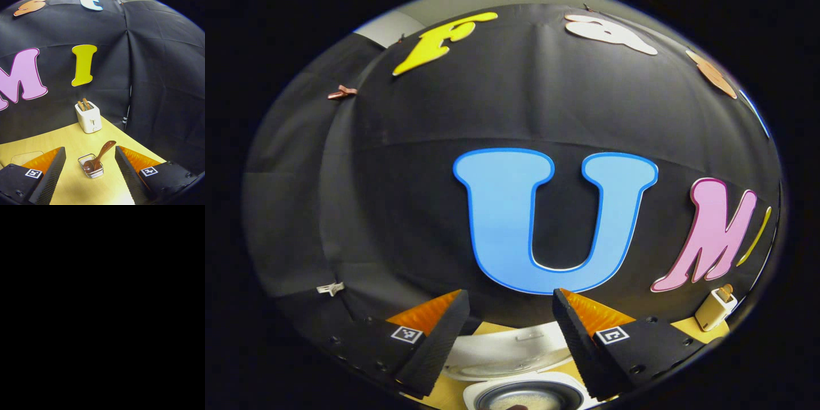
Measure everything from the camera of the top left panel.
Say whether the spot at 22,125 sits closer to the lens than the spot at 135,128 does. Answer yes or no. Yes.
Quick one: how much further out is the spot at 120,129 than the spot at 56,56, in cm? 48 centimeters.
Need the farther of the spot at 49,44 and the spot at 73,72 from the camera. The spot at 73,72.
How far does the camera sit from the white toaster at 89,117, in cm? 57 centimeters.
